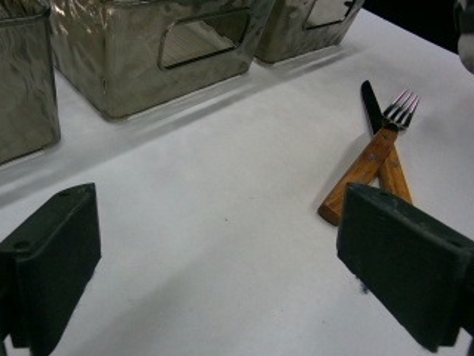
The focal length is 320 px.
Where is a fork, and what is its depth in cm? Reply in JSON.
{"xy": [360, 174], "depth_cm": 20.7}
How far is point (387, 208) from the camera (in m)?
0.078
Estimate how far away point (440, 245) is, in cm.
6.5
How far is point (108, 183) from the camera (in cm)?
18.1
